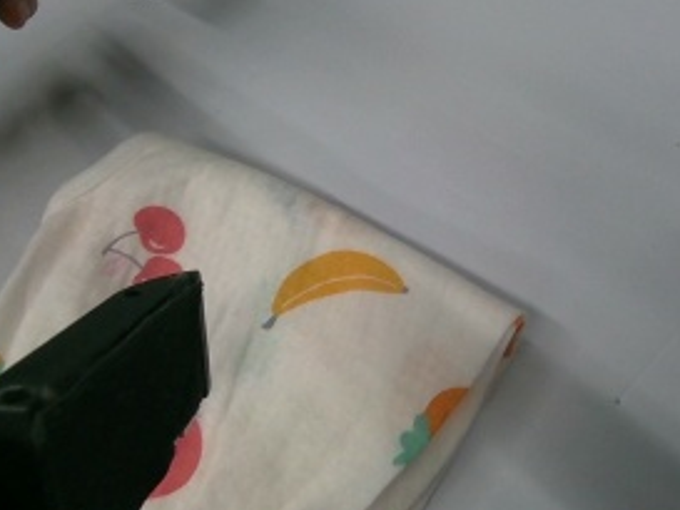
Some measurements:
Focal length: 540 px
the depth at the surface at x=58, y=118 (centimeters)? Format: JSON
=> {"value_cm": 28.0}
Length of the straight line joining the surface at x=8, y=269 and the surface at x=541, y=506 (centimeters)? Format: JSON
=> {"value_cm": 22.8}
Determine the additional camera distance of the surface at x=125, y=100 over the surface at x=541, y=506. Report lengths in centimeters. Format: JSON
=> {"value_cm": 14.1}
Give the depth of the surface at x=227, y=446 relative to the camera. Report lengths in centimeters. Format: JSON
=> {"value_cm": 15.8}
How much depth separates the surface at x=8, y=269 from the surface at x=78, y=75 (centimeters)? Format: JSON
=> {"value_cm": 4.4}
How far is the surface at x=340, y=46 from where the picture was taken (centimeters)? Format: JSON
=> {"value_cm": 22.1}
